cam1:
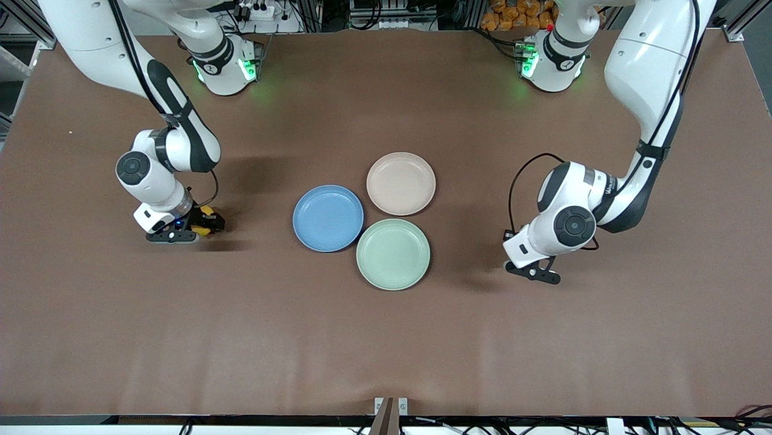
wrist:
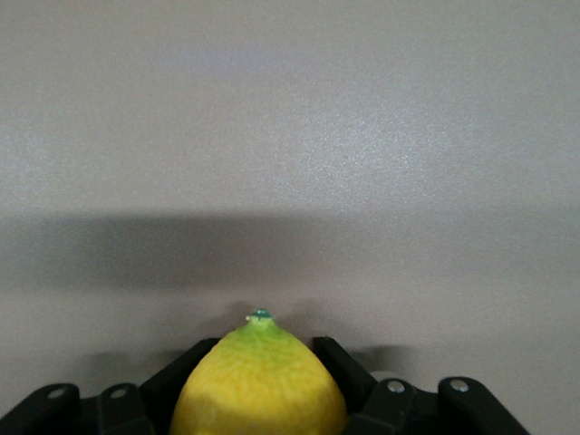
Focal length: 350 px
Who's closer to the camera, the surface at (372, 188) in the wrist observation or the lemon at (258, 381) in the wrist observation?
The lemon at (258, 381) in the wrist observation.
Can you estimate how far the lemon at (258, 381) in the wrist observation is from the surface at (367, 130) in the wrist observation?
0.099 metres.
